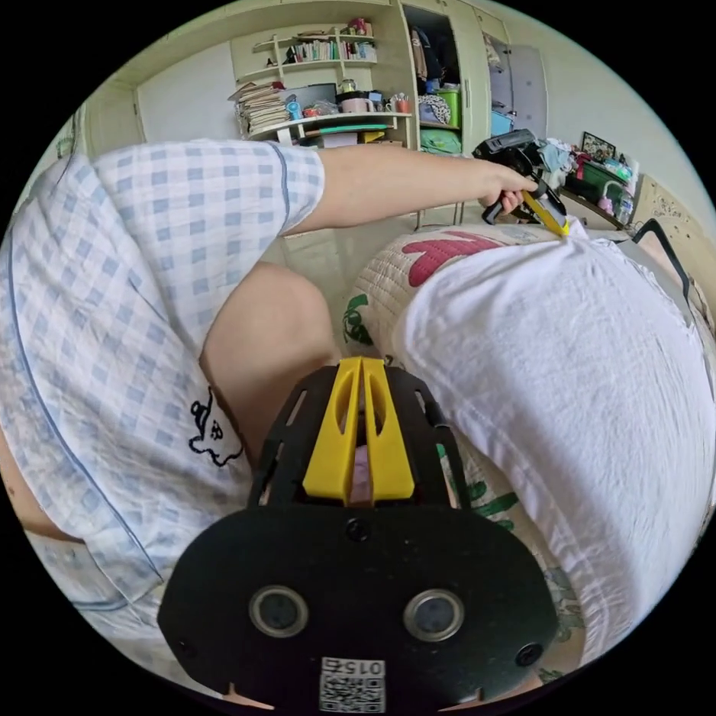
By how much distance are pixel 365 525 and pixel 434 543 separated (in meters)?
0.02

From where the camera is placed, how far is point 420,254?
28.1 cm

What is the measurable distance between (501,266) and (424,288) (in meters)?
0.12

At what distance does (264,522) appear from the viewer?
0.04 meters

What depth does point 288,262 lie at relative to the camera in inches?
58.41

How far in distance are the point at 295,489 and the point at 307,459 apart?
0.038 ft

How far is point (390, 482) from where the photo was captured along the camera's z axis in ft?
0.20

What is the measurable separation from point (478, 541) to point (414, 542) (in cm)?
1.7

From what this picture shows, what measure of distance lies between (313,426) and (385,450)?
0.03 metres

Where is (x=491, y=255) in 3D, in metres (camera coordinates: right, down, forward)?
(0.187, -0.146, 0.252)

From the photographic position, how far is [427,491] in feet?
0.18

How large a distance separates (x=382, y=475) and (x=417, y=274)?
259 mm

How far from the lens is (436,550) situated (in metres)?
0.04

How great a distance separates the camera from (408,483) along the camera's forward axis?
0.192 feet

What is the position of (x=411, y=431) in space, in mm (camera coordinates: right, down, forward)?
(20, 27, 76)

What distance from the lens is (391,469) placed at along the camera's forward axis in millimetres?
63

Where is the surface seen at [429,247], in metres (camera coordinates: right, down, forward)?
(0.104, -0.162, 0.284)

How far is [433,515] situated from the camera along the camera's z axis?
45mm
